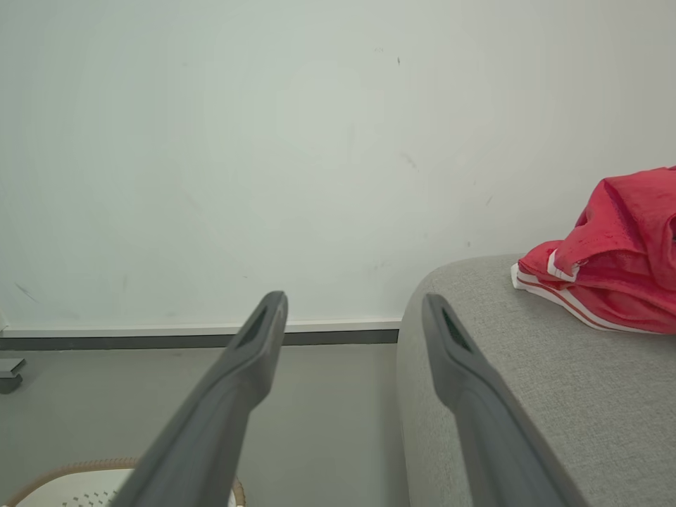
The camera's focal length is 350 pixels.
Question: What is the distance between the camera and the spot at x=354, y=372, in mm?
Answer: 752 mm from the camera.

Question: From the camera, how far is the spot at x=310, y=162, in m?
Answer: I'd say 0.662 m.

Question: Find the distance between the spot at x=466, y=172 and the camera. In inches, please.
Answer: I'd estimate 25.4 in.

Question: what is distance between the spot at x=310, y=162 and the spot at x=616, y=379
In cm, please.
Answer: It's about 56.7 cm.

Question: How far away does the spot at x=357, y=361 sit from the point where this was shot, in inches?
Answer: 30.9 in.

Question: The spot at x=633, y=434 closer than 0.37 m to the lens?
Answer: yep

